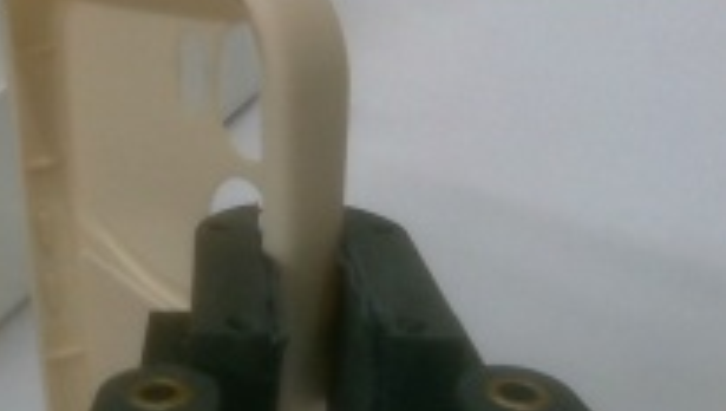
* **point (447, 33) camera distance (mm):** 403
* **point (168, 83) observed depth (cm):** 11
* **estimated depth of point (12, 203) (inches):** 12
